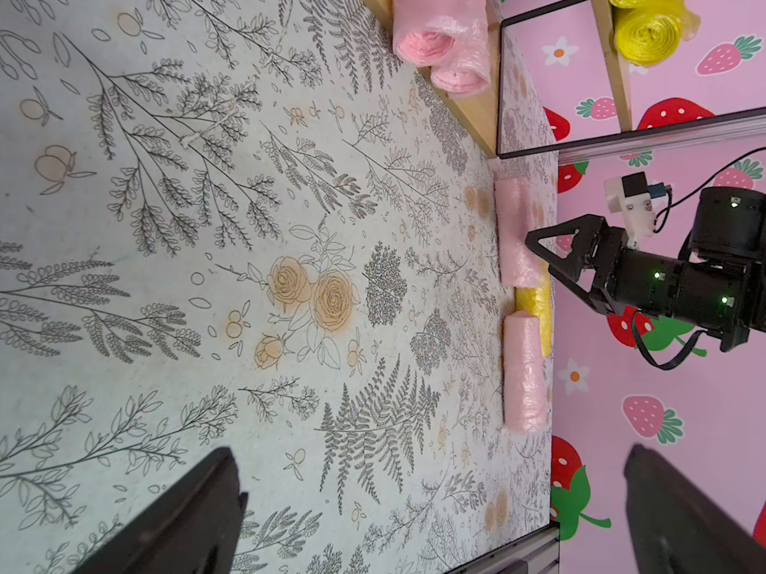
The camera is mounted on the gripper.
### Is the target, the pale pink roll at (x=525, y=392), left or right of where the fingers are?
right

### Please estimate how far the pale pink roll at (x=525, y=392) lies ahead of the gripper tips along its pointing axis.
approximately 306 millimeters

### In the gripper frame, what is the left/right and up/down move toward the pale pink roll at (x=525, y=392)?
106 millimeters to the right / 311 millimeters down

